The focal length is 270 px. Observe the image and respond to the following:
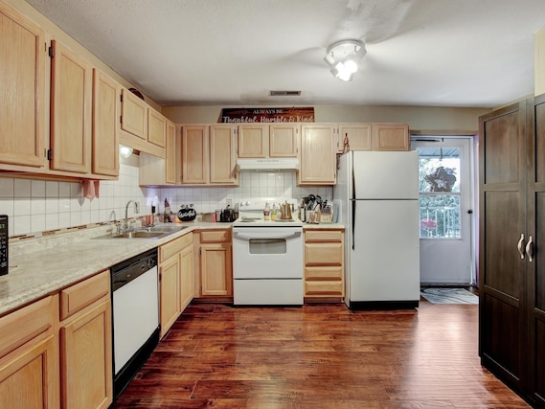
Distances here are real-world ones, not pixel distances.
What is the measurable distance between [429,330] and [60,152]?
324 cm

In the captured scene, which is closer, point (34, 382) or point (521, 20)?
point (34, 382)

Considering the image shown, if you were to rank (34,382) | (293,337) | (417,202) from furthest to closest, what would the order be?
(417,202)
(293,337)
(34,382)

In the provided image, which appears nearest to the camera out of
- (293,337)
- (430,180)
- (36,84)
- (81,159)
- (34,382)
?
(34,382)

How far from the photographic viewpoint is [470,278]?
388 cm

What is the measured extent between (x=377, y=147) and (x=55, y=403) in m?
3.59

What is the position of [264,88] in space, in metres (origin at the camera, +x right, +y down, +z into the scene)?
(-0.09, -1.32, 3.10)

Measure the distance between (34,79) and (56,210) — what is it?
0.95 meters

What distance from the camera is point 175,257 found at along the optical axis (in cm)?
262

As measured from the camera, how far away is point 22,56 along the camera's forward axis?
1321 mm

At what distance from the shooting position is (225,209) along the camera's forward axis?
12.0ft

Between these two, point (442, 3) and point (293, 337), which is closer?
point (442, 3)

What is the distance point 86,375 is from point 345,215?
2618 mm

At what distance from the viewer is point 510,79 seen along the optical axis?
9.53 ft

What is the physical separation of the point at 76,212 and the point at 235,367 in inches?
67.5

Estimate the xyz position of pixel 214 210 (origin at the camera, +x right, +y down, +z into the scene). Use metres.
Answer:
(-0.81, 0.08, 3.75)

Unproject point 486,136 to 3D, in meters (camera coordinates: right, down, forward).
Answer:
(1.52, -0.48, 1.94)

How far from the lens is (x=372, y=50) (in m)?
2.30

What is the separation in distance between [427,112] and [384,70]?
1.47 meters

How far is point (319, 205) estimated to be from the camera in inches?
138

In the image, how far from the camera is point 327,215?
3.62m

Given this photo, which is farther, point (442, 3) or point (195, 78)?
point (195, 78)

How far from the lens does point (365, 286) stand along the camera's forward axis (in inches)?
119
